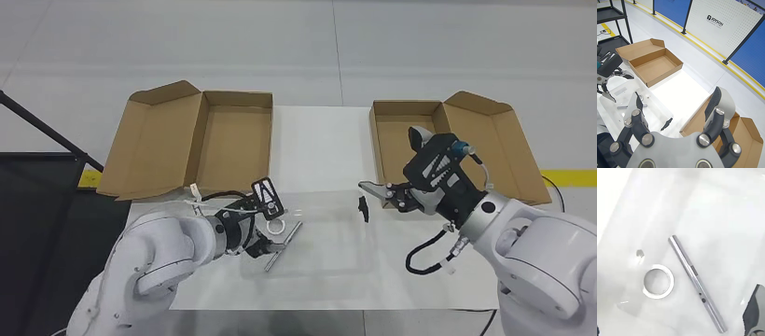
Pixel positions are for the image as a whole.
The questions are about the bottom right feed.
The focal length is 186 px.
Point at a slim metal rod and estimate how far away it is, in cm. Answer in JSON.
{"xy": [698, 289], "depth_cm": 26.3}
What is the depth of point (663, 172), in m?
0.28
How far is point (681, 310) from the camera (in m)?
0.27
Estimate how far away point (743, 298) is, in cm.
26.0
